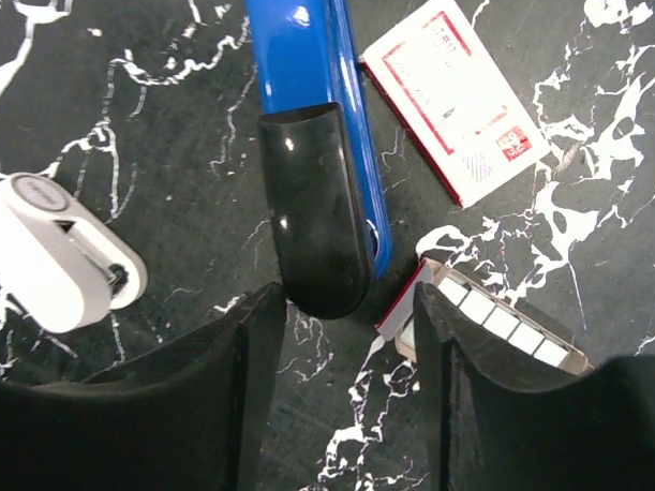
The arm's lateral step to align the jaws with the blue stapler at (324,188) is 0.5 cm to the left.
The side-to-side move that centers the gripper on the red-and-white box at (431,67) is 3.0 cm to the right.
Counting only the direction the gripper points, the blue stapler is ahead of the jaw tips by 1.4 cm.
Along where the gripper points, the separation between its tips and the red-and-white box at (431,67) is 6.9 cm.
